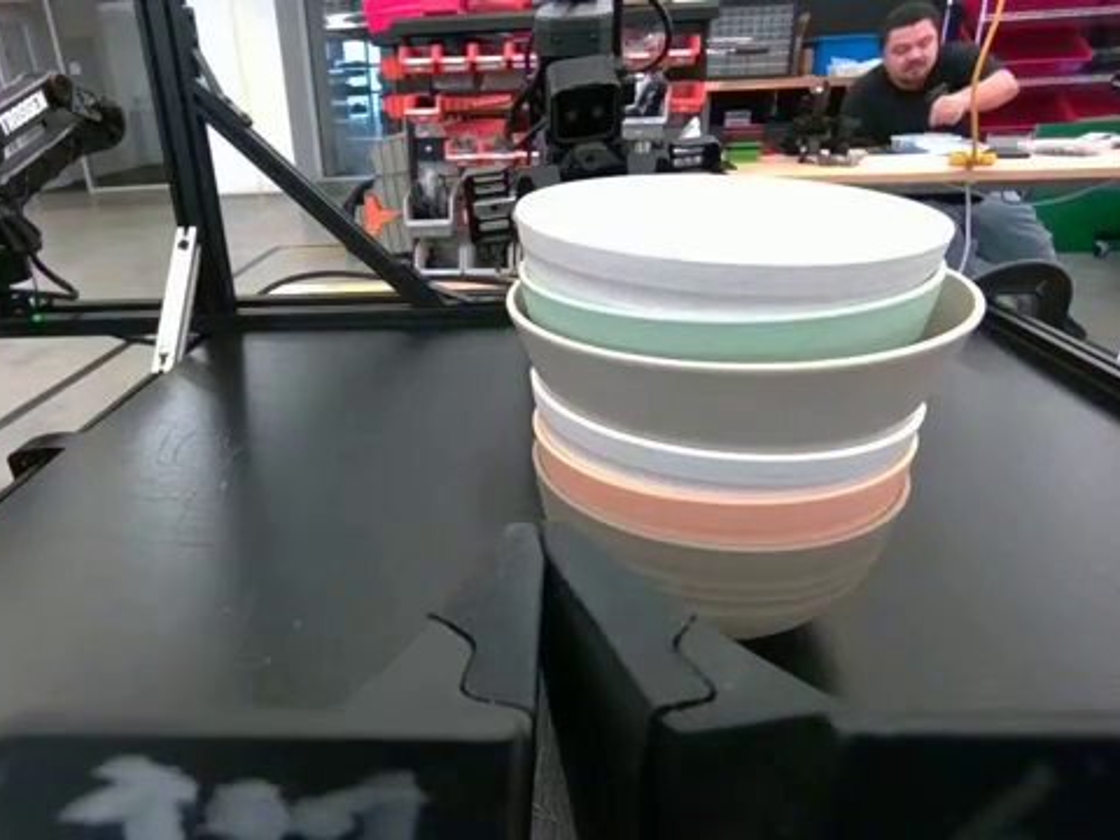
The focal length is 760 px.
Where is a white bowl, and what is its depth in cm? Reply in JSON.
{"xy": [698, 222], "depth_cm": 29.0}
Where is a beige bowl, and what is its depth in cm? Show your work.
Location: (750, 407)
Opposite edges: (537, 372), (949, 360)
Size in the image = √((949 - 537)² + (372 - 360)²) = 412 px
Real size ≈ 13.3 cm
Distance from the camera = focal length × real size / size in the image = 760 × 13.3 / 412 = 24.5 cm
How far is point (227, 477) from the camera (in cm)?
48.8
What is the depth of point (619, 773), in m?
0.068
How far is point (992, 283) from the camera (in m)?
0.695
